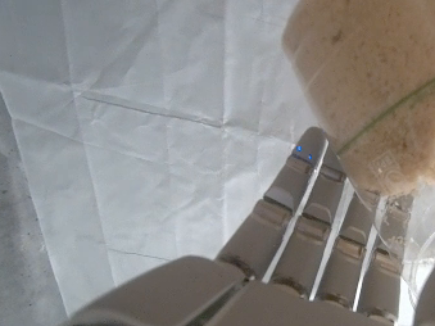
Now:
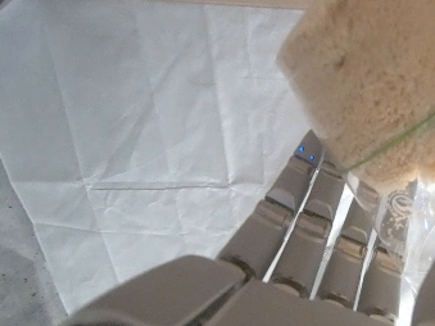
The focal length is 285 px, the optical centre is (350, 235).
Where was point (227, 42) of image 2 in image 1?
out of view
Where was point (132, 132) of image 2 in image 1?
[131, 48]
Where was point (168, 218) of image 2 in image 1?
[156, 145]
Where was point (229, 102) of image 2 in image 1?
[235, 40]
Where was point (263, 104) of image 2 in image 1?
[270, 52]
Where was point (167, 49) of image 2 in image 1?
out of view
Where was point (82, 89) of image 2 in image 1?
out of view
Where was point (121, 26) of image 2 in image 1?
out of view
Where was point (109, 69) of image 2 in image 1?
out of view
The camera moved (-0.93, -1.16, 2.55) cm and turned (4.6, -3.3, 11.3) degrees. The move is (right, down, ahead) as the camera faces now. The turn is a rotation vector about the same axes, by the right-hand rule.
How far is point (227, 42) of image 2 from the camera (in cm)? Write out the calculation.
In image 1: out of view, so can't triangulate
Depth by eye ≈ 44.4 cm
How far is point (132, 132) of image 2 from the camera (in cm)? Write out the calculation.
In image 1: (131, 48)
Lens distortion: small, but non-square pixels can throw off triangulation
Depth by eye ≈ 48.5 cm
